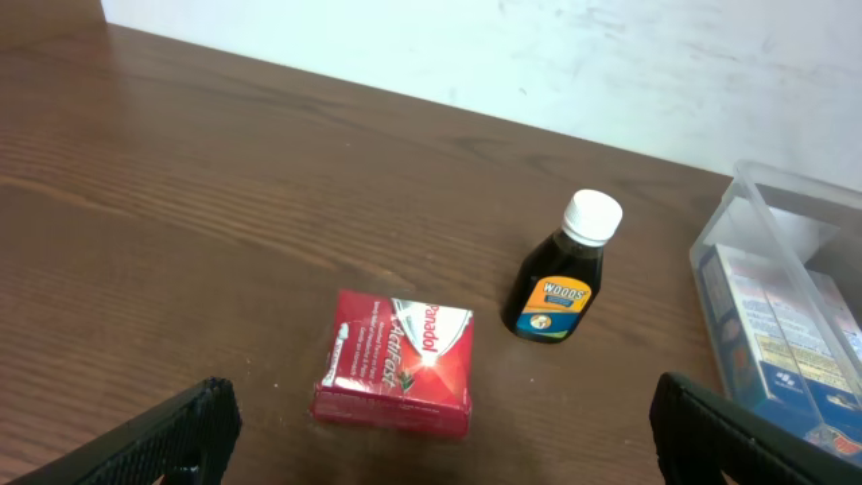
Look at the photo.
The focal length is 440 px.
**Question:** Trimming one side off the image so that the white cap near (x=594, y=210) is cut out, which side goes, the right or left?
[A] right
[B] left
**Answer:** [A] right

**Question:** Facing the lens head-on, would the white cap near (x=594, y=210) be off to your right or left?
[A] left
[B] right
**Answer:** [A] left

